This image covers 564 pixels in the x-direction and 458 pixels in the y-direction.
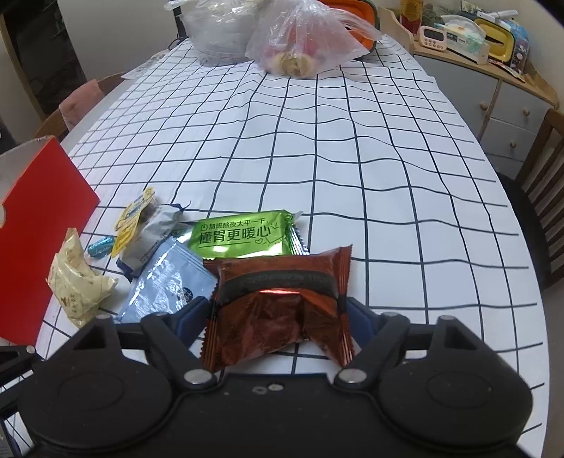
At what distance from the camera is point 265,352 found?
0.132 meters

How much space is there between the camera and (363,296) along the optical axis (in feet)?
0.593

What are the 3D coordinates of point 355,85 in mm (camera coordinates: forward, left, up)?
(363, -129, 252)

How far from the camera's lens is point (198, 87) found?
42.6 centimetres

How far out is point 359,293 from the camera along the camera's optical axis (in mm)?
183

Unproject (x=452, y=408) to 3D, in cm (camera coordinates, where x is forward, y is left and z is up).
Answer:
(3.8, -3.8, -3.7)

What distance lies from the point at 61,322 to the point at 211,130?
0.297 meters

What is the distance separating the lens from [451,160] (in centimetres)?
25.1

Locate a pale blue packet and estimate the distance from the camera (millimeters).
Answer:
[166,281], 176 millimeters

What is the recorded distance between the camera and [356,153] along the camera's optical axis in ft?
0.867

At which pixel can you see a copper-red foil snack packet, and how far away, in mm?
(279,303), 123 mm

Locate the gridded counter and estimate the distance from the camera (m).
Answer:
[352, 158], 0.261 m

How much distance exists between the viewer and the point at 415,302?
0.563 feet

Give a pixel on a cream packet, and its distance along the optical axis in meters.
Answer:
(75, 281), 0.164 meters

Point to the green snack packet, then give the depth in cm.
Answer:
[242,237], 19.6 cm

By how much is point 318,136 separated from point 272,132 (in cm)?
5.5

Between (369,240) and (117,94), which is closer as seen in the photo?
(369,240)

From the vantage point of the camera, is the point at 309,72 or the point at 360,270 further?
the point at 309,72

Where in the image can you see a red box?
(42, 218)

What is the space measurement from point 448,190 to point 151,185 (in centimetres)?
32.5

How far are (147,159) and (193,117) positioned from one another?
10.1cm

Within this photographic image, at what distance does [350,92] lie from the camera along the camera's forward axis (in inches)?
13.72

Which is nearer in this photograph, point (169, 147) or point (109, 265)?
point (109, 265)
